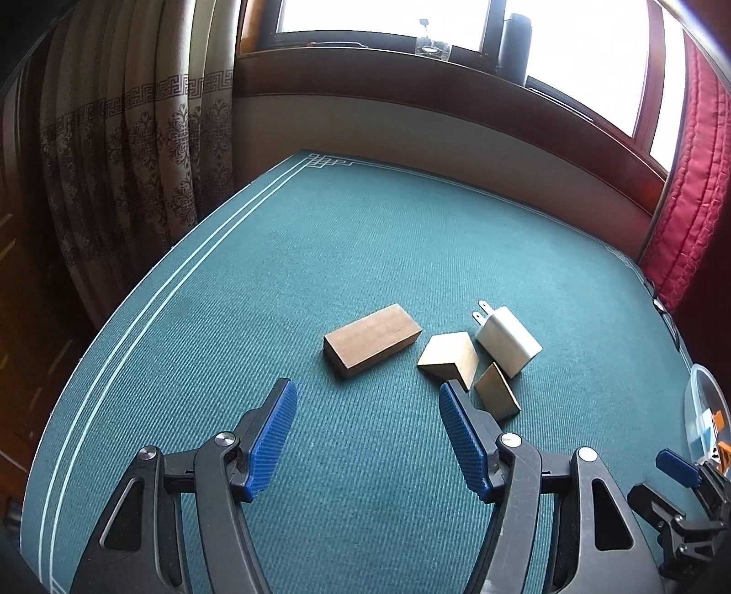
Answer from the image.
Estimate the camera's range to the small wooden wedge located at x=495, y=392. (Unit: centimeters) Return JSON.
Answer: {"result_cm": 15.2}
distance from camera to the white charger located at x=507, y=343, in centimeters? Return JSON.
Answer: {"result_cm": 17.3}
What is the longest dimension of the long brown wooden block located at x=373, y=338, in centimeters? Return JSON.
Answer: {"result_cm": 6.3}
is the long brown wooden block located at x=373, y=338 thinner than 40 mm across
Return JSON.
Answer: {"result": true}
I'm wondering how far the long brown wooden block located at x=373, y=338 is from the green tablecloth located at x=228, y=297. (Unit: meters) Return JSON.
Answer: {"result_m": 0.115}
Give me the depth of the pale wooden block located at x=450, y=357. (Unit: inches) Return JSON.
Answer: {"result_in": 6.5}
